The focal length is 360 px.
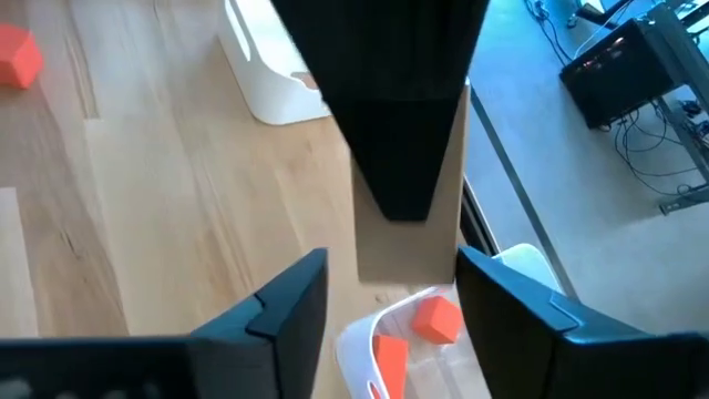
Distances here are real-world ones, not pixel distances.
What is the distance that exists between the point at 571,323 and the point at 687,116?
11.038 ft

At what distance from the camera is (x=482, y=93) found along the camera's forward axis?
84.26 inches

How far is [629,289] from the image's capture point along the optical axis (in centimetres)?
204.2

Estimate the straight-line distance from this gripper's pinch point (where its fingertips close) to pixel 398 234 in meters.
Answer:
0.016

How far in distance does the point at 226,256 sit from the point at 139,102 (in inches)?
6.06

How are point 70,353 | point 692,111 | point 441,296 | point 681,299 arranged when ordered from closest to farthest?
point 70,353 → point 441,296 → point 681,299 → point 692,111

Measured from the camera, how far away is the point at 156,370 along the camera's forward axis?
0.119ft

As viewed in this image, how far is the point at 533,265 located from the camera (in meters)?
0.345

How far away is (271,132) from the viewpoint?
355 millimetres

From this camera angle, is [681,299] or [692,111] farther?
[692,111]

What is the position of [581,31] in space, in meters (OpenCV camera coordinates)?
(1.888, -1.445, 3.048)

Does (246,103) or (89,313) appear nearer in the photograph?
(89,313)

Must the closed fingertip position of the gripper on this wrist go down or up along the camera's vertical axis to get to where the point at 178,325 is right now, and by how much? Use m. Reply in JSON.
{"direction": "down", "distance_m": 0.072}

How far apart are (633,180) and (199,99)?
304.4cm

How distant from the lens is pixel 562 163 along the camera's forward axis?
7.334 ft

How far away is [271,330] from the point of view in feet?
0.199

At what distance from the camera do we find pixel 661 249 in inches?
92.81

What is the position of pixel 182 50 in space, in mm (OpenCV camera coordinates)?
(-171, -145, 344)

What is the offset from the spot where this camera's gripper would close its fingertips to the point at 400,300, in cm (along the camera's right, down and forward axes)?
(2.8, 7.7, 23.5)

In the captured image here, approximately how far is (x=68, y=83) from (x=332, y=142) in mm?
231

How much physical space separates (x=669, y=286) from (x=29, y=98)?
3.008 meters

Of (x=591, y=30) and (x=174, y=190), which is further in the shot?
(x=591, y=30)

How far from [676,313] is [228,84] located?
2.838 meters

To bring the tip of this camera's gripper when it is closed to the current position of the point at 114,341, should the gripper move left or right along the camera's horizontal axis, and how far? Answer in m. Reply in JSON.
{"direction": "left", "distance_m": 0.035}

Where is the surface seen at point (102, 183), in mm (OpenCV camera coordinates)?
(-196, -13, 271)

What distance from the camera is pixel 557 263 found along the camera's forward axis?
6.111 feet

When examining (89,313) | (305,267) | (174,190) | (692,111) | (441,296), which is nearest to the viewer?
(305,267)
